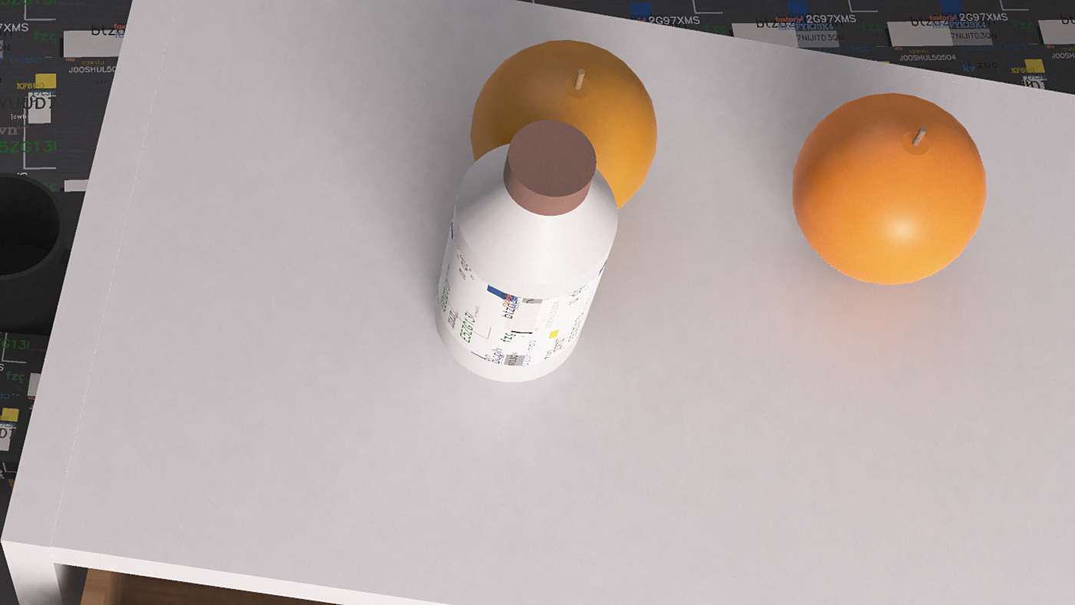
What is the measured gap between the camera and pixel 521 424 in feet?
2.456

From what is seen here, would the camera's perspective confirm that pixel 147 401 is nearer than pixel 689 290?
Yes

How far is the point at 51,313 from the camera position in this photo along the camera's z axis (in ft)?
4.010

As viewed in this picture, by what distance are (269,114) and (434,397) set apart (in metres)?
0.138

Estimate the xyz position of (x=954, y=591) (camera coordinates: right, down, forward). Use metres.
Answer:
(0.156, 0.108, 0.742)

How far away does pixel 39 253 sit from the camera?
126.3 cm

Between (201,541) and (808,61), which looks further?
(808,61)

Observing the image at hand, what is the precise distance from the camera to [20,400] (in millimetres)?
1189

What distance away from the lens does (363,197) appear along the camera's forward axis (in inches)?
30.84

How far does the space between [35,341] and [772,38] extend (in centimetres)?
126.8

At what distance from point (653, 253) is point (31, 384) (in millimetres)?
540

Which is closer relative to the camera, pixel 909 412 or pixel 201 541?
pixel 201 541

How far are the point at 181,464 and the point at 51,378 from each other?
59 mm

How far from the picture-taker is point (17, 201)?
3.986 ft

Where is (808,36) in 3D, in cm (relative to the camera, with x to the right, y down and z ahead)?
(31.4, -30.8, 229.6)

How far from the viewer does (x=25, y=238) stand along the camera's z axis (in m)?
1.257

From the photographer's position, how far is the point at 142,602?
786 mm
